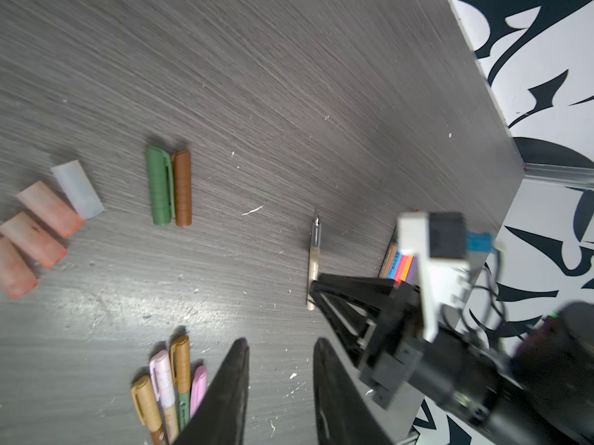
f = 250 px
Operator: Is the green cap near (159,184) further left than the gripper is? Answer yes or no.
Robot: Yes.
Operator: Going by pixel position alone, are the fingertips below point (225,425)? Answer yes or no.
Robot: No.
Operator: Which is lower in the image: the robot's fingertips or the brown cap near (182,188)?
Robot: The robot's fingertips.
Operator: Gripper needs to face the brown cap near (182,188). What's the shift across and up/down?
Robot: 7.6 centimeters to the left, 1.5 centimeters up.
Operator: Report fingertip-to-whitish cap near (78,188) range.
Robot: 16.4 centimeters.
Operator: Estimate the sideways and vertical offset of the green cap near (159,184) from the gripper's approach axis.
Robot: 9.0 centimeters to the left, 2.1 centimeters up.
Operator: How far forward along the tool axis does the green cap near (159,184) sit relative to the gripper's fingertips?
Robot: 11.8 centimeters.
